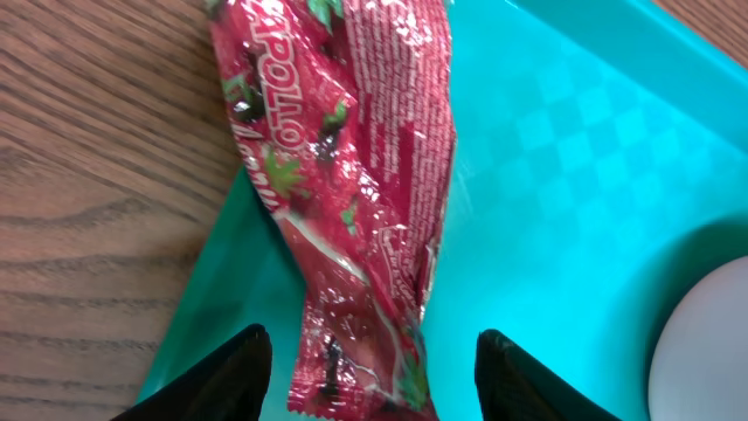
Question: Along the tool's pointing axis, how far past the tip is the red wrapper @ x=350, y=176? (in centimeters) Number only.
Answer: 2.1

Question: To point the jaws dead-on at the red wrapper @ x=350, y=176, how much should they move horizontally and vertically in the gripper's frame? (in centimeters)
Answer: 0.6 left, 3.8 up

